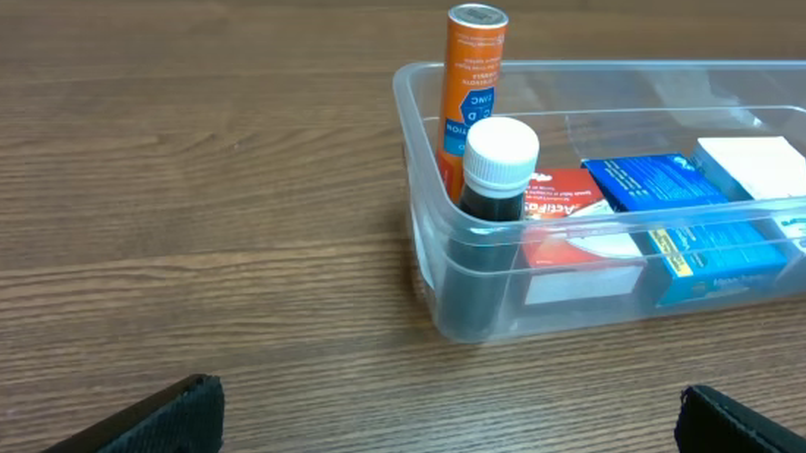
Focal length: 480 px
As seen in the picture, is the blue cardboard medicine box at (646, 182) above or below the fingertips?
The blue cardboard medicine box at (646, 182) appears above the fingertips in the picture.

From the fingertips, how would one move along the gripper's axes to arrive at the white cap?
The fingertips will meet the white cap after a gripper-frame move of 0.020 meters right, 0.018 meters up and 0.112 meters forward.

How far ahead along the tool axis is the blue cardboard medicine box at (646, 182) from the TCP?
In the pointing direction, the distance still to close between the jaws and the blue cardboard medicine box at (646, 182) is 0.229 meters.

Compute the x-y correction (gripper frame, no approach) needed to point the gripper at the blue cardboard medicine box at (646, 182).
To line the gripper up with the blue cardboard medicine box at (646, 182) in its own frame, it should move 0.131 meters right and 0.036 meters down.

